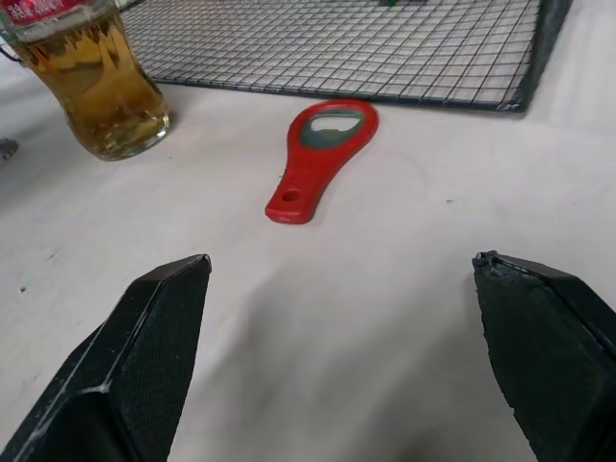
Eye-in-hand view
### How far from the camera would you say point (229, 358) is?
0.125 meters

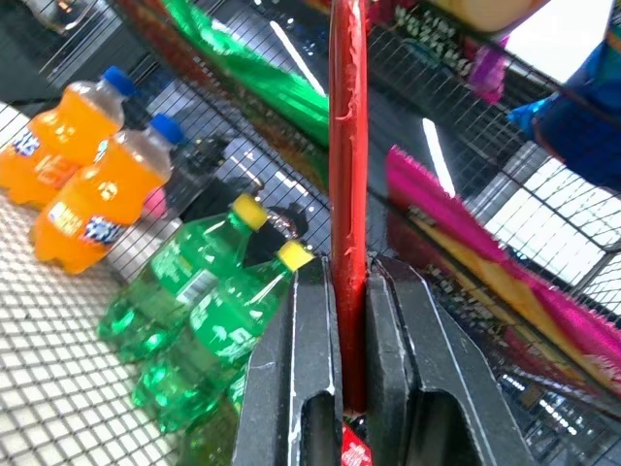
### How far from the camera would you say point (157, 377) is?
0.277 meters

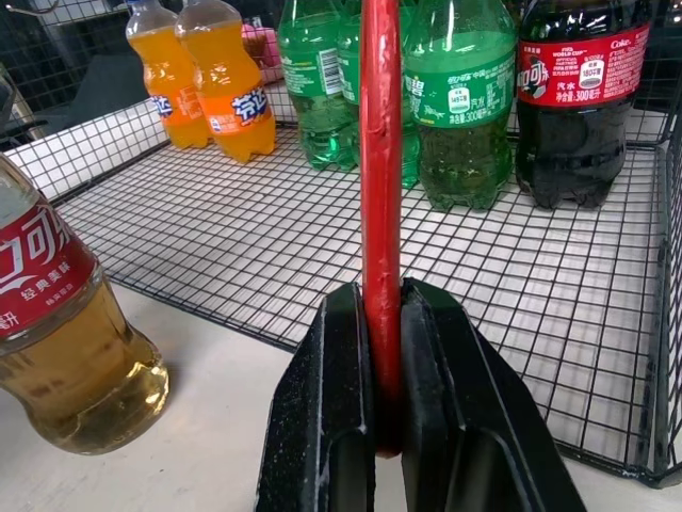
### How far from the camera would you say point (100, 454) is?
0.198 meters

